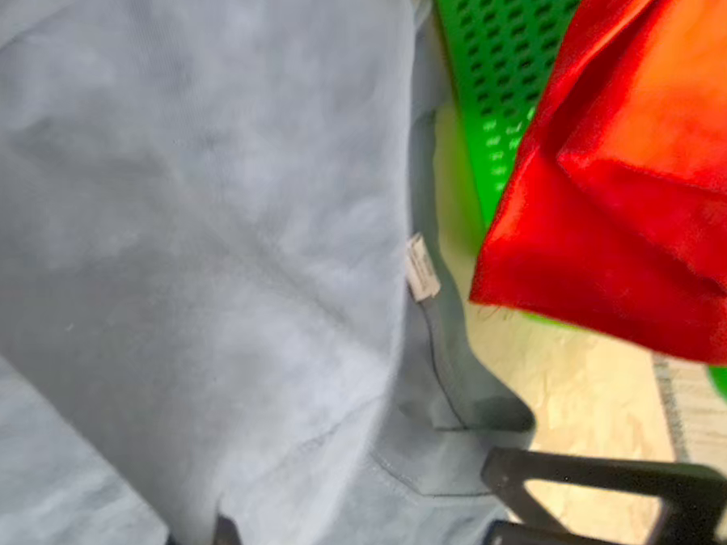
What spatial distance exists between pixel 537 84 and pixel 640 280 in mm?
93

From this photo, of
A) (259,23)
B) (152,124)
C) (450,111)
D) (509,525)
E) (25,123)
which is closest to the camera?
(25,123)

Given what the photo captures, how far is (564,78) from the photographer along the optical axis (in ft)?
0.721

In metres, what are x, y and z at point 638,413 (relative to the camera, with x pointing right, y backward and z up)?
(0.183, -0.471, -0.092)

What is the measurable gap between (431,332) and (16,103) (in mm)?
211

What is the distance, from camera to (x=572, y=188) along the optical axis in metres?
0.237

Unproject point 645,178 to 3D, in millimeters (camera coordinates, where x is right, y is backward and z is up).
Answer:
(92, -225, 32)

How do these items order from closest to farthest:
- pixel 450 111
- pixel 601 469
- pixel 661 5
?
1. pixel 661 5
2. pixel 601 469
3. pixel 450 111

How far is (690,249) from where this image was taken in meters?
0.231

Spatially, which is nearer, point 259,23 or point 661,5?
point 259,23

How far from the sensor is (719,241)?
231mm

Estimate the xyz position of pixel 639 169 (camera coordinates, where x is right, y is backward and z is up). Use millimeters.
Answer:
(89, -220, 34)

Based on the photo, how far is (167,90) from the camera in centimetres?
14.6

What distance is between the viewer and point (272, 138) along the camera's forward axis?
0.169m

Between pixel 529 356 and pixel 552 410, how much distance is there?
0.039m

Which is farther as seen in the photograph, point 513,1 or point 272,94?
point 513,1

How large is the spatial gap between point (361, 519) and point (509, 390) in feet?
0.370

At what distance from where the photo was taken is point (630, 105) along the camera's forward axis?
21.3cm

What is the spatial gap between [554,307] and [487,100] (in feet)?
0.331

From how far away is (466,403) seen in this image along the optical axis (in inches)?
11.80

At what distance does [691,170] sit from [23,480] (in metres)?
0.234

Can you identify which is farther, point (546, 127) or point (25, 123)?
point (546, 127)

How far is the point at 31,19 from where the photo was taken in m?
0.123
